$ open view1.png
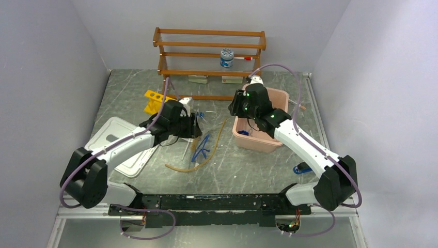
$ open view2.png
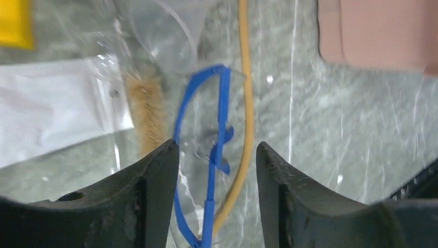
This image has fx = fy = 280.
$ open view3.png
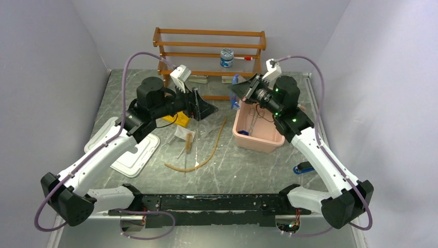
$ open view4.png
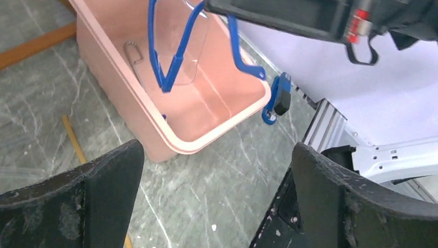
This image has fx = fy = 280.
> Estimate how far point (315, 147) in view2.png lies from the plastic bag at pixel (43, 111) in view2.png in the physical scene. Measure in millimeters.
262
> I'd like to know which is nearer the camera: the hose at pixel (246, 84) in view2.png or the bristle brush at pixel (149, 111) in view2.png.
bristle brush
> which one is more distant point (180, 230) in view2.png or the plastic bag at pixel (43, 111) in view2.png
point (180, 230) in view2.png
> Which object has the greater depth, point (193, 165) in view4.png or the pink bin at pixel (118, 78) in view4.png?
point (193, 165) in view4.png
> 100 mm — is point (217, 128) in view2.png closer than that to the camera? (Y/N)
N
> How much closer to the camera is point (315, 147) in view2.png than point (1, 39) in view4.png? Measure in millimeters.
126
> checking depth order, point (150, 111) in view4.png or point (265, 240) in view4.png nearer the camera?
point (150, 111) in view4.png
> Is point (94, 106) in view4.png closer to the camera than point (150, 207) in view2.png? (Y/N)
N
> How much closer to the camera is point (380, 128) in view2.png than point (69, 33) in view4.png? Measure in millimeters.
120
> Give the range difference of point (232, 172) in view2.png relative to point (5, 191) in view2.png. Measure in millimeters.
74
